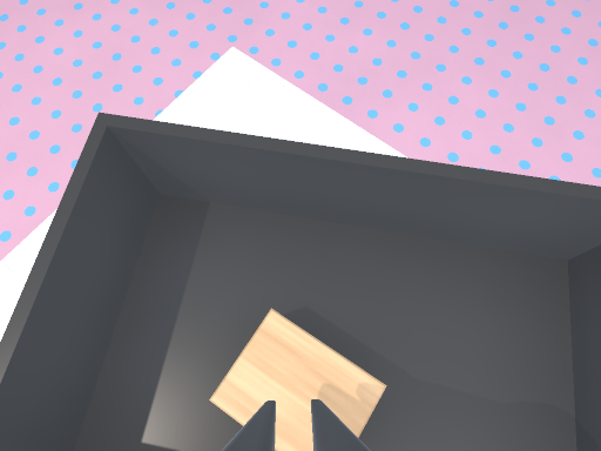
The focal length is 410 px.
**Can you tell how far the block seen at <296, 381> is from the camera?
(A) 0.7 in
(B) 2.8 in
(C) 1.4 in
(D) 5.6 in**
(D)

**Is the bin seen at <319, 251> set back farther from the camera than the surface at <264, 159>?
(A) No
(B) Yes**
(B)

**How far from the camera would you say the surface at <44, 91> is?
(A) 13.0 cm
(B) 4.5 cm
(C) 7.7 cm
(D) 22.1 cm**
(D)

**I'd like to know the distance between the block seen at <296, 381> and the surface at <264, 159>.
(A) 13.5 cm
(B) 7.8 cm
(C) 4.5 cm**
(B)

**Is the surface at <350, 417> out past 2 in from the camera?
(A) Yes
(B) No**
(A)

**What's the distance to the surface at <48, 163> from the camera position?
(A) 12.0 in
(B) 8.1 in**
(B)

